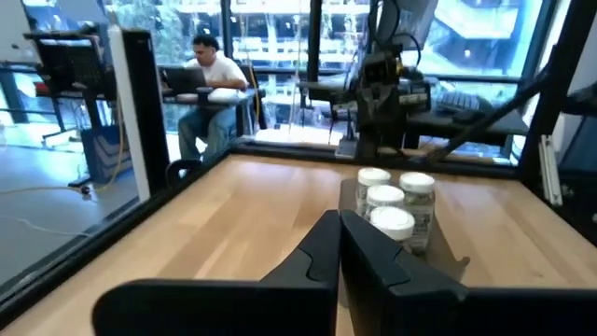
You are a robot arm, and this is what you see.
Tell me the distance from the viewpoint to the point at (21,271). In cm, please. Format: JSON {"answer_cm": 161.4}
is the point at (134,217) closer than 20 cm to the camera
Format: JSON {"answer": false}
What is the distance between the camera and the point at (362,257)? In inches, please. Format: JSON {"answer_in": 2.8}
